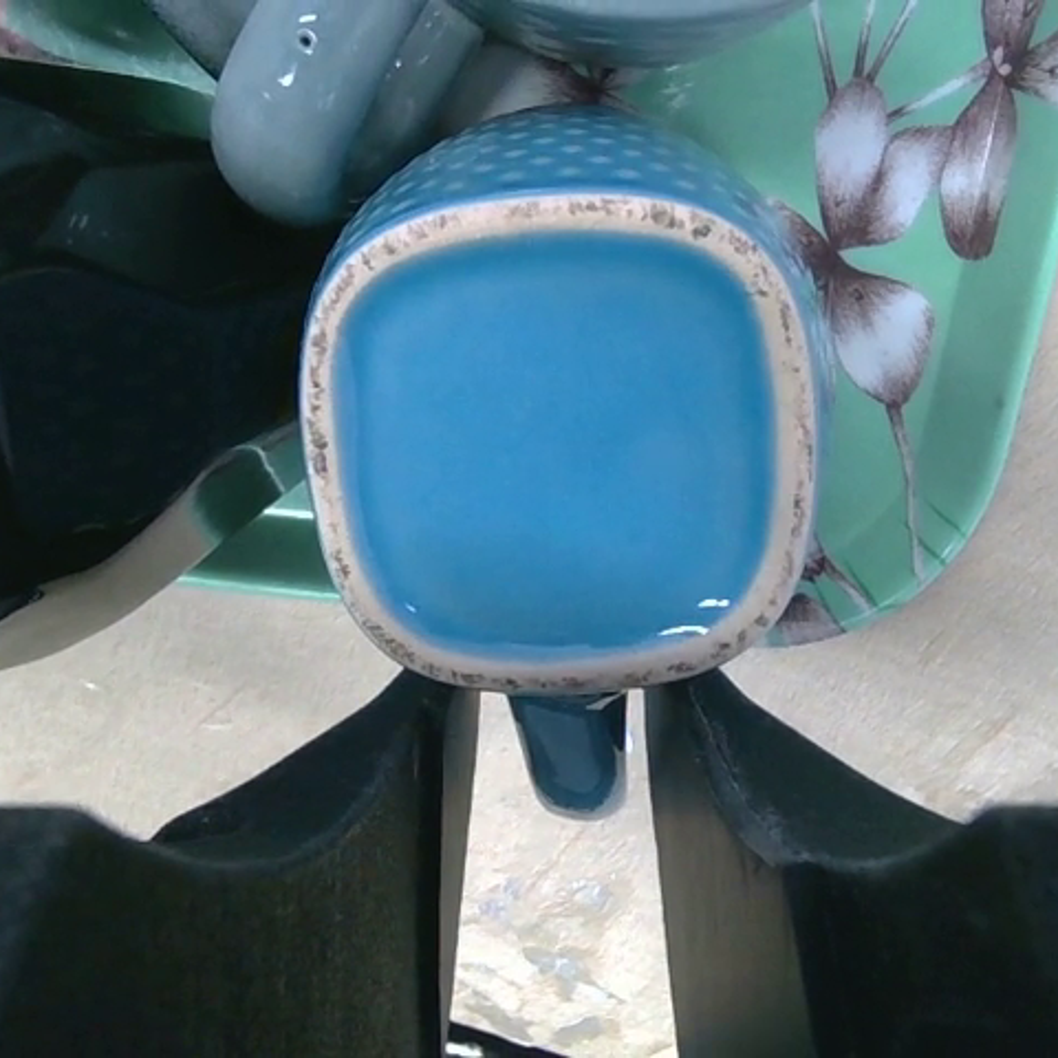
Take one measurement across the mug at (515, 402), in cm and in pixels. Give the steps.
Physical span ≈ 5.0 cm
Opposite edges: (303, 402), (827, 402)
Apparent span = 827 − 303 = 524 px
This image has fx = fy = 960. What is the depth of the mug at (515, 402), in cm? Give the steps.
Distance = focal length × physical span / apparent span = 960 × 5.0 / 524 = 9.2 cm
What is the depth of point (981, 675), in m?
0.221
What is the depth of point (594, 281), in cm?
8.7
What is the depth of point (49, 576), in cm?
10.2
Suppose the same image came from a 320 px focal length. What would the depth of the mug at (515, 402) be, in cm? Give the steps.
Distance = focal length × physical span / apparent span = 320 × 5.0 / 524 = 3.1 cm
